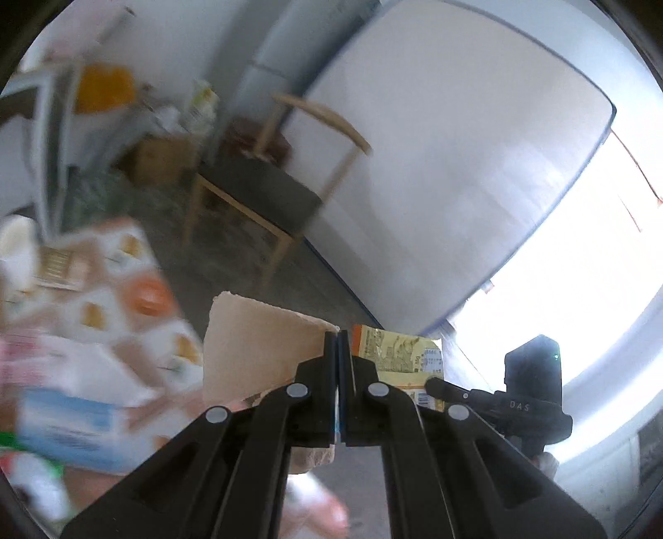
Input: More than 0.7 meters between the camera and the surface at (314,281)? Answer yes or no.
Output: yes
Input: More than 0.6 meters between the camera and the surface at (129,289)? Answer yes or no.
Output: no
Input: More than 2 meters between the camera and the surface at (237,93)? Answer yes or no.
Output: no
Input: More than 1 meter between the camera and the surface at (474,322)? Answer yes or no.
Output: yes
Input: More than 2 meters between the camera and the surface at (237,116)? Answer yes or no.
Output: no
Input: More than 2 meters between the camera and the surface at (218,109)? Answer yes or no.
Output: no
